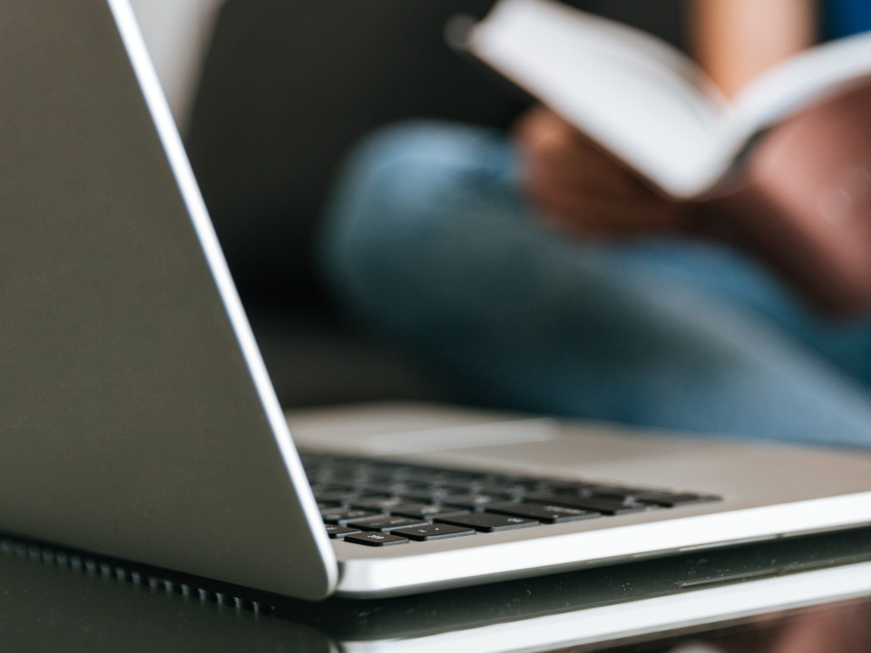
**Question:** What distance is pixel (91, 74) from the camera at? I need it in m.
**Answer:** 0.376 meters

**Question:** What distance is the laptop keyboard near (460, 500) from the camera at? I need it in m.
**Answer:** 0.476 meters

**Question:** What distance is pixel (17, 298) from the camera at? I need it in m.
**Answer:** 0.412 meters

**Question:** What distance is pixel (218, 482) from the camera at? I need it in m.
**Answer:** 0.392 meters

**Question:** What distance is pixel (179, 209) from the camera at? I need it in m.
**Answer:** 0.370 meters

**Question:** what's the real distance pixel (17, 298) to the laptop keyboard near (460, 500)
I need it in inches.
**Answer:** 5.3 inches

